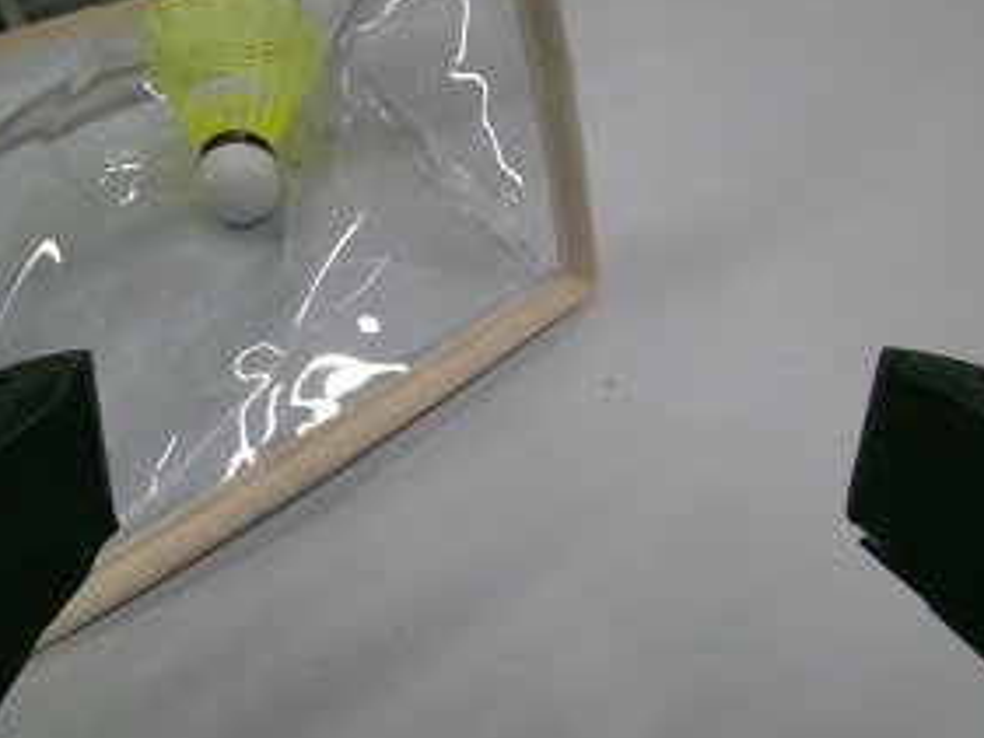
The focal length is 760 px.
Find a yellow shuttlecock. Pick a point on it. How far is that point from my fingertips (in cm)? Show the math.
Where the fingertips would meet: at (496, 418), depth ≈ 11.2 cm
Yellow shuttlecock: at (229, 29), depth ≈ 25.6 cm
Ahead = object depth - fingertip depth = 25.6 - 11.2 = 14.4 cm
Right of the fingertips ≈ -7.7 cm
Down from the fingertips ≈ -12.3 cm
Distance = √(ahead² + right² + down²) = √(14.4² + (-7.7)² + (-12.3)²) = 20.4 cm
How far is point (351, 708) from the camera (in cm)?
13.7
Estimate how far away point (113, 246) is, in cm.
24.8
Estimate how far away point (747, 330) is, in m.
0.20
